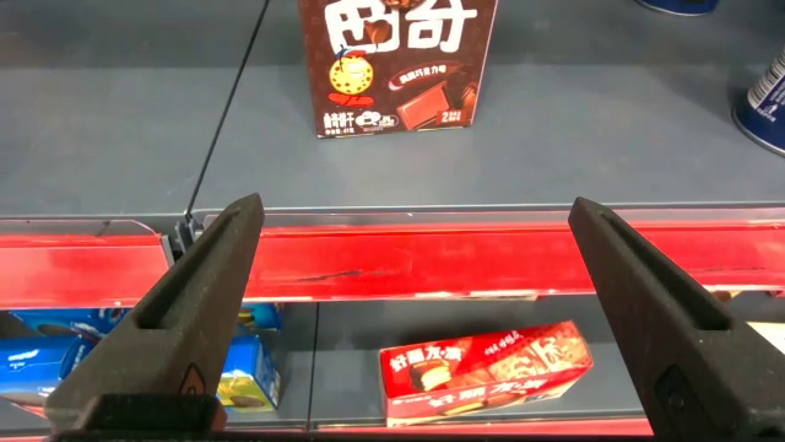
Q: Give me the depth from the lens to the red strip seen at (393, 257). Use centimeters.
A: It's 21 centimeters away.
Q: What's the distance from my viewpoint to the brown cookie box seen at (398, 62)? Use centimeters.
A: It's roughly 21 centimeters from the lens.
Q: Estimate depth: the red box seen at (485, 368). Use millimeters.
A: About 462 millimeters.
